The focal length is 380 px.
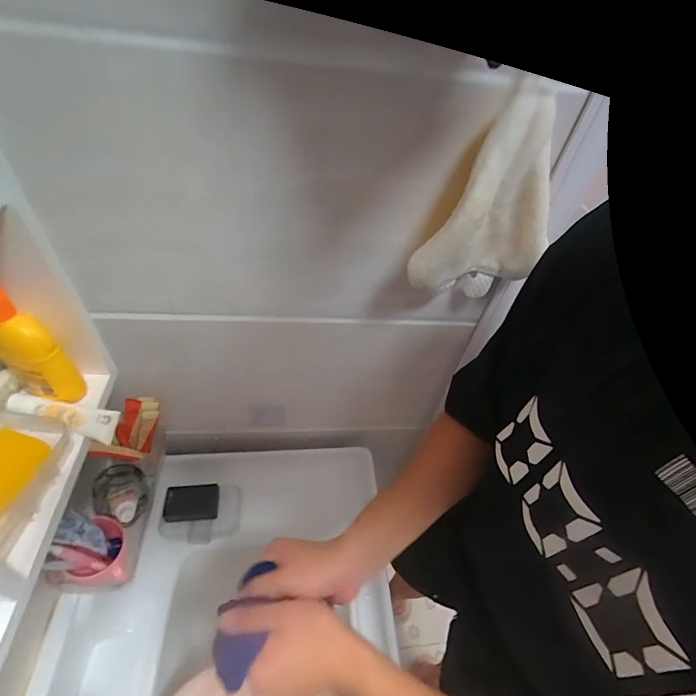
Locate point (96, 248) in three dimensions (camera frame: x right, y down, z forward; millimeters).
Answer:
(-290, -114, 442)

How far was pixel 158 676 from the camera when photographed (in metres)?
0.573

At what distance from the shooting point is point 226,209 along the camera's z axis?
432 mm

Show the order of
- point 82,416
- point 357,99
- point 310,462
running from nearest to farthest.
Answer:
1. point 357,99
2. point 82,416
3. point 310,462

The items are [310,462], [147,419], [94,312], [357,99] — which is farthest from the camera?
[310,462]

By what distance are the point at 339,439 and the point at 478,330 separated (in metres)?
0.370

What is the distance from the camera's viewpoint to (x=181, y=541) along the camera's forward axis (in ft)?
2.246

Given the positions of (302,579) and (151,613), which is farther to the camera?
(151,613)

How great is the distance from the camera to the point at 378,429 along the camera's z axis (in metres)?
0.771

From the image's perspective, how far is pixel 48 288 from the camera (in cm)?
36.4

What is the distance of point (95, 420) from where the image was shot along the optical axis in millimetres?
391

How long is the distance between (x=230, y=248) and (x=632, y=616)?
501mm

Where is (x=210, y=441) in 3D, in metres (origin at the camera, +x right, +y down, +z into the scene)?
(-0.269, 0.183, 0.746)

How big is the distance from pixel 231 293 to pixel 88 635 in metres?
0.546

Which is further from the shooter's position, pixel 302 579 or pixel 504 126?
pixel 302 579

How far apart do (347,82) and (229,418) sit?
1.890 ft

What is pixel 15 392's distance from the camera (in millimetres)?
407

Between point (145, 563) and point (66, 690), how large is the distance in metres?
0.170

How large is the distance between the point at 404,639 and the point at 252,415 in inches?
40.68

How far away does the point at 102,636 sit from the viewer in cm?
56.8

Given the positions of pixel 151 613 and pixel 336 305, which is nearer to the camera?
pixel 336 305

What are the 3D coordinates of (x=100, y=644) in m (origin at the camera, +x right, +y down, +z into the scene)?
(-0.363, 0.434, 0.561)

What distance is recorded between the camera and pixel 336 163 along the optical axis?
0.379m
